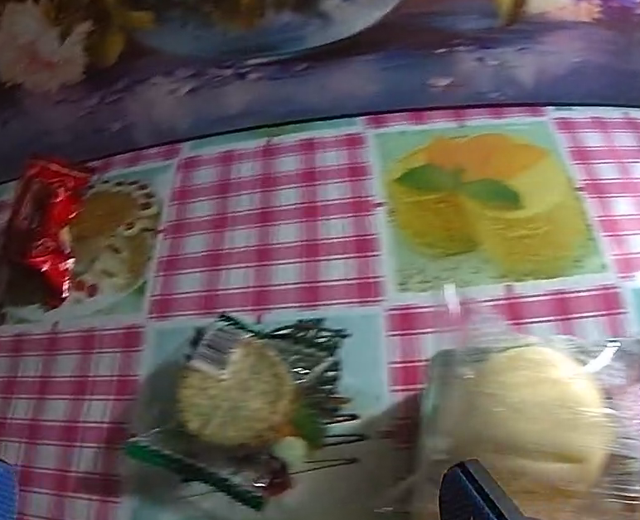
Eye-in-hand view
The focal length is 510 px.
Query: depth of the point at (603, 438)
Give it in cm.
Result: It's about 13.8 centimetres away.
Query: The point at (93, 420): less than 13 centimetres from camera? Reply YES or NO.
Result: NO.
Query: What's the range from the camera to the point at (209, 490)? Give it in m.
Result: About 0.204 metres.
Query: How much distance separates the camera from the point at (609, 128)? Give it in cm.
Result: The depth is 28.9 centimetres.
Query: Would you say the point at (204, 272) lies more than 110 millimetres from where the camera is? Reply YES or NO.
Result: YES.
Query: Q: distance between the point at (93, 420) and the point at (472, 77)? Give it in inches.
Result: About 11.7 inches apart.
